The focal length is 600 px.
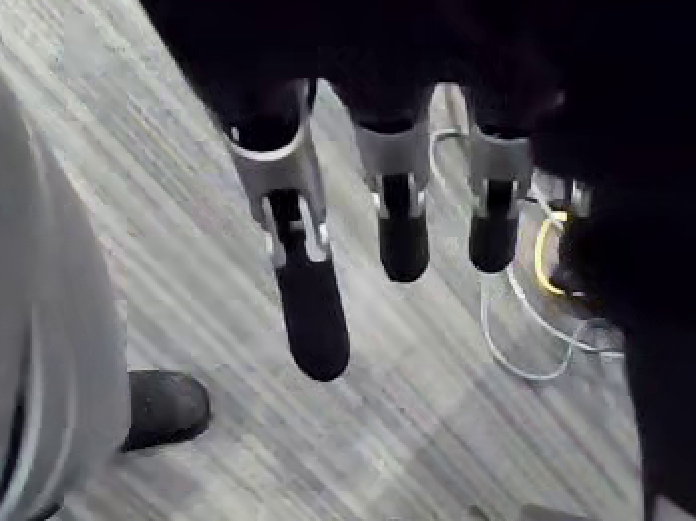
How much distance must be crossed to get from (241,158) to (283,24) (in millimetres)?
37

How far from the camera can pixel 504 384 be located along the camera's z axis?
2.458ft

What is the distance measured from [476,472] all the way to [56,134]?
56.4cm

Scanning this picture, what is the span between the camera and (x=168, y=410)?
0.565 metres

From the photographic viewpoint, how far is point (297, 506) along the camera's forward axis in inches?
25.26

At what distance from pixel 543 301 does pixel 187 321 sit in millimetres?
447

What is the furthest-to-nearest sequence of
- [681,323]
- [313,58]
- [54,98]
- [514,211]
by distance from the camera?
[54,98]
[514,211]
[313,58]
[681,323]

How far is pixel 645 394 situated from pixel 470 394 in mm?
694

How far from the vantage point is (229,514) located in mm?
617

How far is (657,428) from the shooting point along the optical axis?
67 mm

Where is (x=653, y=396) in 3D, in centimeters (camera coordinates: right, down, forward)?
(3.6, 1.6, 6.6)

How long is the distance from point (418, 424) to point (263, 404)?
18.6cm

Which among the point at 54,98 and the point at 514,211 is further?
the point at 54,98

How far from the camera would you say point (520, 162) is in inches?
5.77

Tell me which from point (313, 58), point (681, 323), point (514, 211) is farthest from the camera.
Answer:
point (514, 211)

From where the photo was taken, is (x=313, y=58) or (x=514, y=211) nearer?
(x=313, y=58)

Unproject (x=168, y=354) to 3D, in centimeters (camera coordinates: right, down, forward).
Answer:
(-17.4, 9.6, 62.9)

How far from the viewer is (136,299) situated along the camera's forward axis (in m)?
0.629

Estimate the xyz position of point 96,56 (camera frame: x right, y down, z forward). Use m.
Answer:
(-0.229, -0.185, 0.659)

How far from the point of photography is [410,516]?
68.1 cm

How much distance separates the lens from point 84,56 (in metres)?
0.655

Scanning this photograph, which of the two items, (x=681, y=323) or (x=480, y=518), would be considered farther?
(x=480, y=518)
